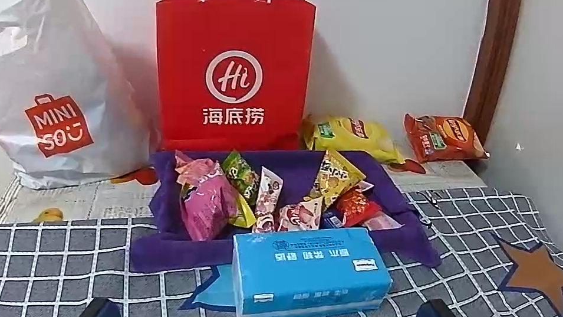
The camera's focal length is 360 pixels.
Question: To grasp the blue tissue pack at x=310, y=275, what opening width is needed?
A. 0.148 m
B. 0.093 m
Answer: B. 0.093 m

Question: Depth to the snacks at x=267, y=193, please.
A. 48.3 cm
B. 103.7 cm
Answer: A. 48.3 cm

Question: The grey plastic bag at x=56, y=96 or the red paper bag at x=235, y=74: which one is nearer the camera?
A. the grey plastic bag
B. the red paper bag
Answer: A. the grey plastic bag

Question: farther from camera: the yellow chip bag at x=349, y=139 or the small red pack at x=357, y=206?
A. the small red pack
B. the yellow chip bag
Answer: B. the yellow chip bag

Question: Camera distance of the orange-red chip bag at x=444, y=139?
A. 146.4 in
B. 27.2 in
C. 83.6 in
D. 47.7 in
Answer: B. 27.2 in

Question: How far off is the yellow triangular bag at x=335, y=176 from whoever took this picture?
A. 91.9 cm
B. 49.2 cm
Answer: B. 49.2 cm

